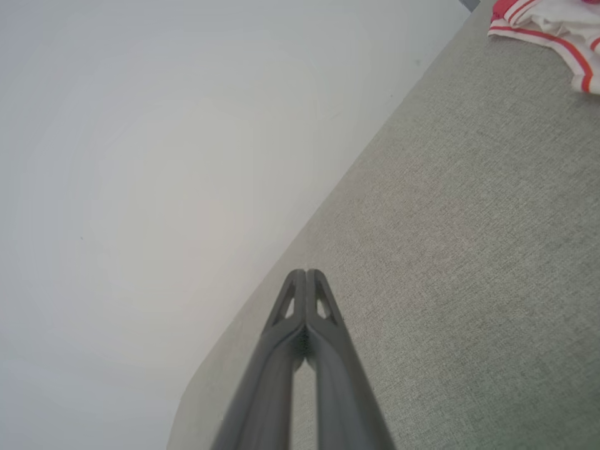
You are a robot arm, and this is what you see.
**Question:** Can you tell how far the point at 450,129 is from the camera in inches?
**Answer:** 9.8

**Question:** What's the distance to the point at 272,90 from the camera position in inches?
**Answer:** 21.0

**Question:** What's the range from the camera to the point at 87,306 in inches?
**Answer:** 27.2

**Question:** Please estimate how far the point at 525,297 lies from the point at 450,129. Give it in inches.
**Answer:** 6.0

